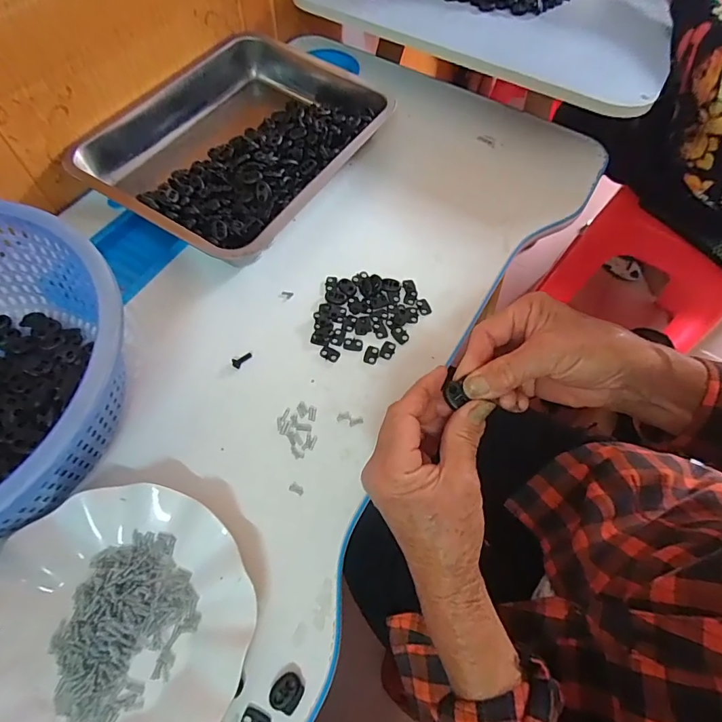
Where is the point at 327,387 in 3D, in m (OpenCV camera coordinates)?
(-0.030, 0.024, 0.395)

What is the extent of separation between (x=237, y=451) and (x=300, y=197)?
25.2cm

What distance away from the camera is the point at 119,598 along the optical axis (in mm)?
298

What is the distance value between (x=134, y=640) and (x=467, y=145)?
2.020 ft

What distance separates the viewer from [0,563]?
30.8cm

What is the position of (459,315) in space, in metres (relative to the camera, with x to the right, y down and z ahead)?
(0.097, -0.045, 0.436)

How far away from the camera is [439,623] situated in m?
0.266

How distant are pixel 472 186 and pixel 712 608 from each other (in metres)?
0.495

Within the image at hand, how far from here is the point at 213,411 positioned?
0.379m

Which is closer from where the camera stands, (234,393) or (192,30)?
(234,393)

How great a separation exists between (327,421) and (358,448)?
0.117ft

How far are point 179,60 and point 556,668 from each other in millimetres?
711

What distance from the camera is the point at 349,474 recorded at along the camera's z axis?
0.360m

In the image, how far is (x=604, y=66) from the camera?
0.598 metres

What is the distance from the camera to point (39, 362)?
1.206 feet

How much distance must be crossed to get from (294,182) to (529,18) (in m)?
0.415

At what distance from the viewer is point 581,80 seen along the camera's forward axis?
24.31 inches

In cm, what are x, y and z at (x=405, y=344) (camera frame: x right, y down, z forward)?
(4.2, -1.6, 41.7)

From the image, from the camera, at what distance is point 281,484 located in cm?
35.2

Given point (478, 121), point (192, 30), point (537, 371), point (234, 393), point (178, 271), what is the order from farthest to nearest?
point (478, 121) > point (192, 30) > point (178, 271) > point (234, 393) > point (537, 371)

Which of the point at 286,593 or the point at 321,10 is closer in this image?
the point at 286,593

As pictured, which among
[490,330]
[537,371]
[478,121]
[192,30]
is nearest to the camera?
[537,371]
